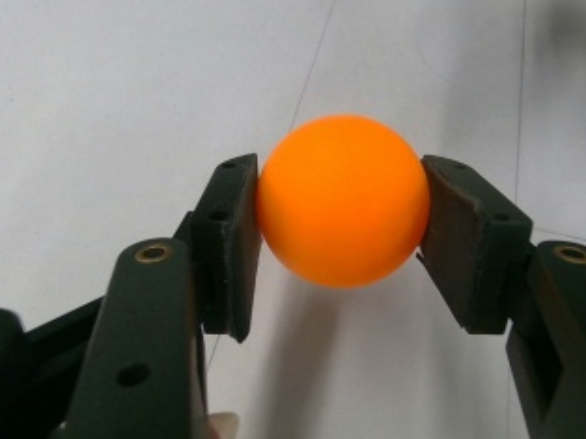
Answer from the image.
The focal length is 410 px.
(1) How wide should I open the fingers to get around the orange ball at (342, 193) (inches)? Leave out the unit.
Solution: 1.4
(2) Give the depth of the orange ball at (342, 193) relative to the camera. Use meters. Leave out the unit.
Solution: 0.074
